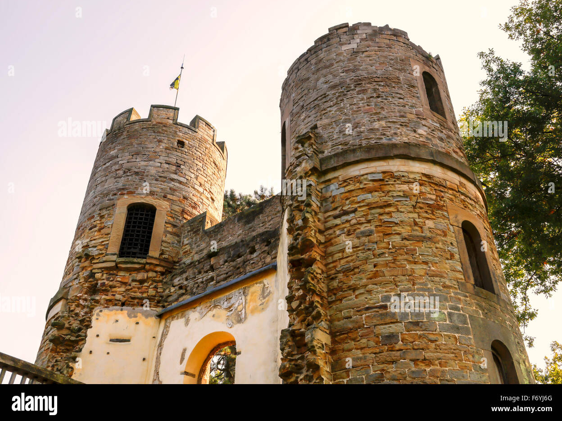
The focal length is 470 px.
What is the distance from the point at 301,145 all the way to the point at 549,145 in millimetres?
6813

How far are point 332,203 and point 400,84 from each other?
3.04m

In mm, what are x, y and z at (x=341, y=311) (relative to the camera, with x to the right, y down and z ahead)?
(848, 1416, 6534)

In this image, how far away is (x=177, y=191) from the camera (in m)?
12.5

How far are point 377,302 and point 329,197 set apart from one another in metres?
2.09

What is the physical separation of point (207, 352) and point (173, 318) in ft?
3.63

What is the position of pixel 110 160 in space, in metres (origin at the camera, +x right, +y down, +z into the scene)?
(-4.76, -1.40, 12.99)

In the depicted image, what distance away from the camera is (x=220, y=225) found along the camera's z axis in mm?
11098

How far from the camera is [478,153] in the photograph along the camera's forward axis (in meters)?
13.3

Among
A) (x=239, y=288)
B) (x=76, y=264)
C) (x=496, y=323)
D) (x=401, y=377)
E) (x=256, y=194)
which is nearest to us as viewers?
(x=401, y=377)

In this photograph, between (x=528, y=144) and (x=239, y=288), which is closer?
(x=239, y=288)

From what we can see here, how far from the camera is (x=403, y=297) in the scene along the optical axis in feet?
20.5

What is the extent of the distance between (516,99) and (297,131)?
6665 millimetres

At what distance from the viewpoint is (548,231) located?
11661 millimetres

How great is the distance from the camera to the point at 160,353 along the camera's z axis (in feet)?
31.9

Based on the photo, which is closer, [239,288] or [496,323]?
[496,323]

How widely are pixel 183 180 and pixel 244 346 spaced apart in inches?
233

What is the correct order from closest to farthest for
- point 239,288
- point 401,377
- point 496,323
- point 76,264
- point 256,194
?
point 401,377 < point 496,323 < point 239,288 < point 76,264 < point 256,194

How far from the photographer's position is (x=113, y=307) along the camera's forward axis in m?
10.3

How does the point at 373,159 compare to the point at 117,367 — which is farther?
the point at 117,367

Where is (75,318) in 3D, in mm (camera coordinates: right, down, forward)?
(-4433, 2340, 10093)
